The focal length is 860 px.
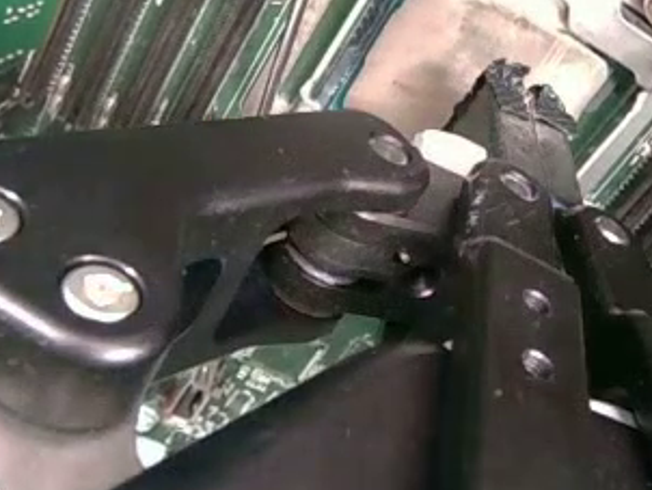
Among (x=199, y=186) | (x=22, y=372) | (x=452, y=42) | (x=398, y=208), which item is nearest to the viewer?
(x=22, y=372)

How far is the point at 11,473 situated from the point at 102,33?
127 mm

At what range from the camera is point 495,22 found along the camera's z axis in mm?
160

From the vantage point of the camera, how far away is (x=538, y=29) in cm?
15.9

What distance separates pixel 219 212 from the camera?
0.295 feet

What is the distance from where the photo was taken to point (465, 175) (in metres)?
0.126

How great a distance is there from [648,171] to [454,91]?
4.9 cm

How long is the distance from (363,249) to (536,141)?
0.048 metres

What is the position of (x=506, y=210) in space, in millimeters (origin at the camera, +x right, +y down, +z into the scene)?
(24, -5, 112)

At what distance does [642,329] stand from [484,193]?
1.17 inches

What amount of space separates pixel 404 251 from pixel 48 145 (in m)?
0.046

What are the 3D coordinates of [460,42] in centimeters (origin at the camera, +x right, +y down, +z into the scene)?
(2.6, -4.0, 16.3)

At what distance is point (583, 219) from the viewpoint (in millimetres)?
122

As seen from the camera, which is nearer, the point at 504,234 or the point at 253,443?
the point at 253,443

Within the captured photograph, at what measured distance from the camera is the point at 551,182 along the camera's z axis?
0.436 ft

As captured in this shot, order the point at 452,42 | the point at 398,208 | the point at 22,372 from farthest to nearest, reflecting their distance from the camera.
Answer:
the point at 452,42
the point at 398,208
the point at 22,372

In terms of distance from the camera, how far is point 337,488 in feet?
0.225

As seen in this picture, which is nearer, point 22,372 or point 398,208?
point 22,372

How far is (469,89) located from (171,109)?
0.064 meters

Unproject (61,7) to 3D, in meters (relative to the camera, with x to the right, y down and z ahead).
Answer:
(-0.051, -0.046, 0.171)

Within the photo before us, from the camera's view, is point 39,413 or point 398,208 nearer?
point 39,413

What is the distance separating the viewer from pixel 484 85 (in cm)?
15.7

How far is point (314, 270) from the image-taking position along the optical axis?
0.108m
